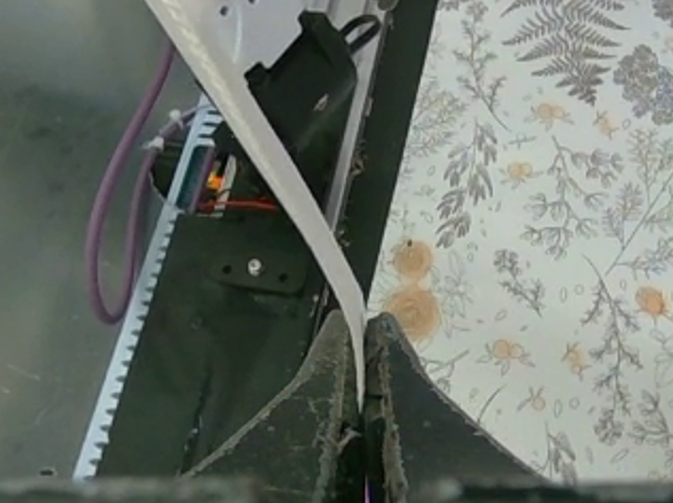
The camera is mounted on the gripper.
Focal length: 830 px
(1) Seen from the camera, which is farther off, point (22, 30) or point (451, 455)? Return JSON.
Solution: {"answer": "point (22, 30)"}
(2) How far apart are point (134, 313) and point (461, 334) in real space, point to point? I need it in inches. Return JSON.
Solution: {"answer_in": 8.8}
(3) What's the distance to point (644, 387) from the camera position? I need it in inches. Return JSON.
Solution: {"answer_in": 20.7}
(4) Give an estimate of the distance between point (644, 387) and point (22, 30). I need it in inches. Return JSON.
Solution: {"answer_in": 22.2}
(5) Next, the distance between point (631, 122) and point (330, 429). I need it in inches. Return JSON.
Solution: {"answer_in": 22.8}
(6) Give the depth of point (631, 122) relative to the camera. I need it in inches. Return JSON.
Solution: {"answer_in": 24.2}
